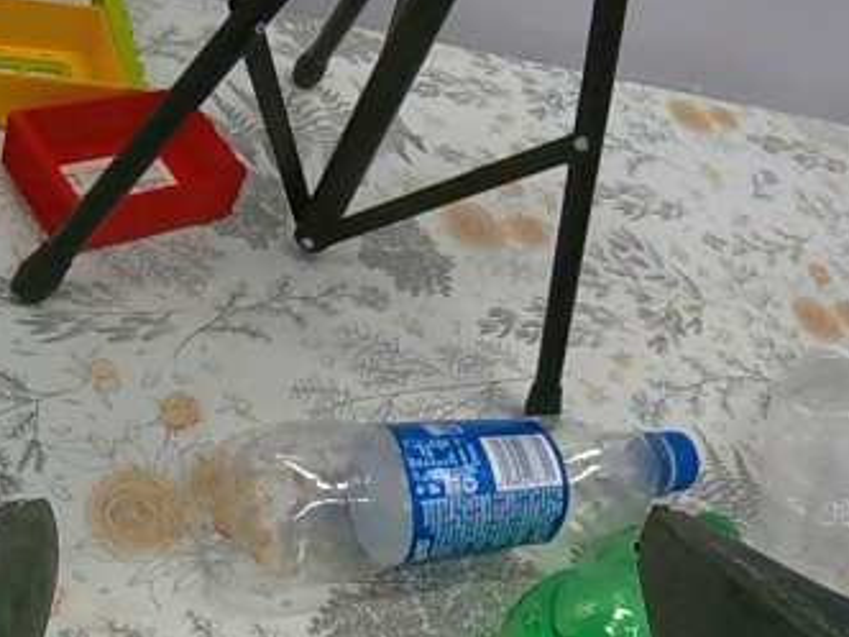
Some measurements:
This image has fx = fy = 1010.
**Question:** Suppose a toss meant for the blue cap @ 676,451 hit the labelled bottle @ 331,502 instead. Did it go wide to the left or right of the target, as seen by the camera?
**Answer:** left

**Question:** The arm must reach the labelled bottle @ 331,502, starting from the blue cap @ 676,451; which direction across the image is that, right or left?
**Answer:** left

